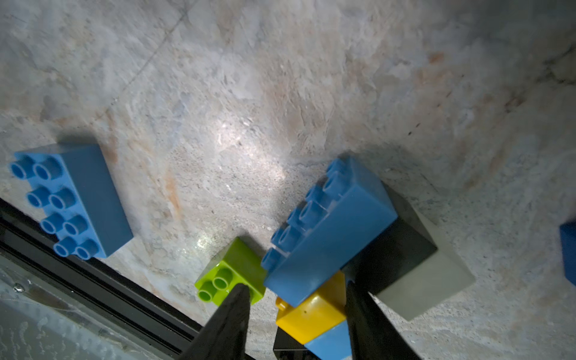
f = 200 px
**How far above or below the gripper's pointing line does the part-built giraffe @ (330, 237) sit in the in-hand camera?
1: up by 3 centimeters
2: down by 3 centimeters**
1

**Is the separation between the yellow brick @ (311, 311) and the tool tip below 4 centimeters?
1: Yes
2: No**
1

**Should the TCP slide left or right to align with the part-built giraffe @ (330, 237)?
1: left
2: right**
2

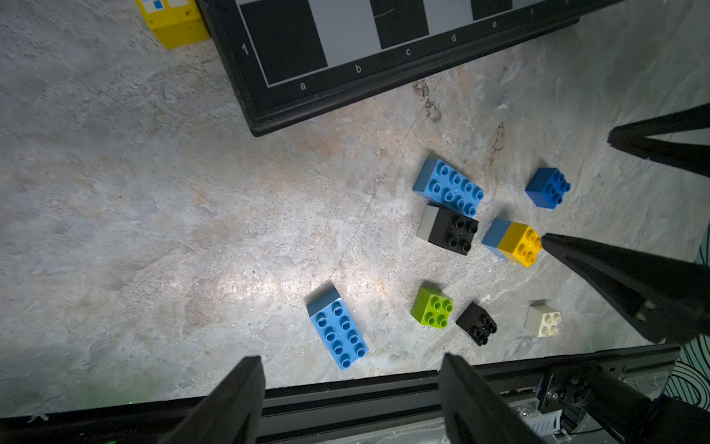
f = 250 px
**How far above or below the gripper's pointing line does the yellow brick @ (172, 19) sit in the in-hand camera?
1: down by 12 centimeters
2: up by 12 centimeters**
2

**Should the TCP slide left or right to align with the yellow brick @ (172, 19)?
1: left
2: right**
1

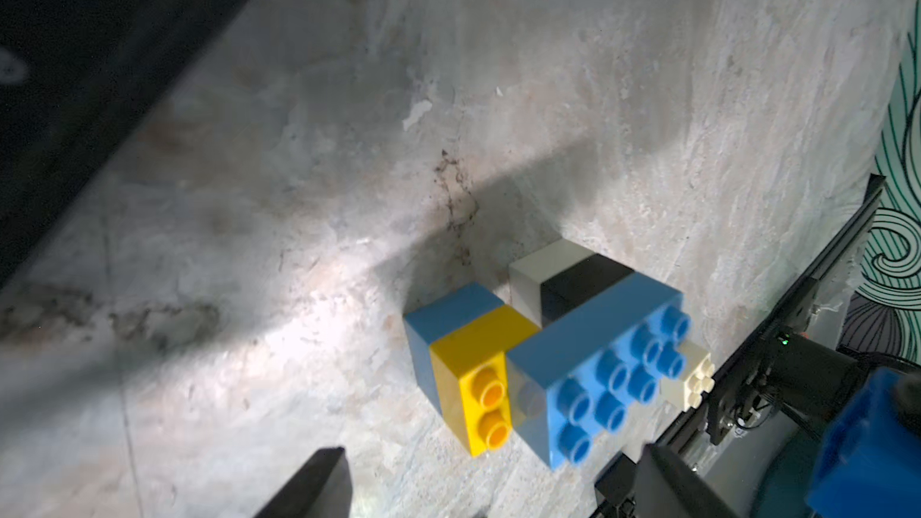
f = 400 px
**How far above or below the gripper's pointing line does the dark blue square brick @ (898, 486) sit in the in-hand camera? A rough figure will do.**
Down by 1 centimeter

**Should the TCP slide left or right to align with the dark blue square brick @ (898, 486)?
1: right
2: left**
1

